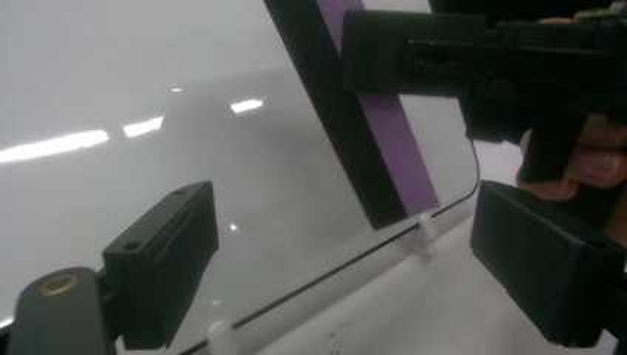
- Say the depth of the surface at column 45, row 193.
- 5.2 inches
- Would you say the surface at column 65, row 92 is behind the surface at column 570, row 83, depth-wise, from the camera's view? (yes/no)
- yes
- closer to camera: the surface at column 438, row 76 or the surface at column 99, row 154?
- the surface at column 438, row 76
- Kindly provide the distance between the surface at column 65, row 92 and the surface at column 110, row 127.
- 0.9 inches
- Please tell me the depth of the surface at column 110, row 127 as seen from the camera.
- 5.8 inches
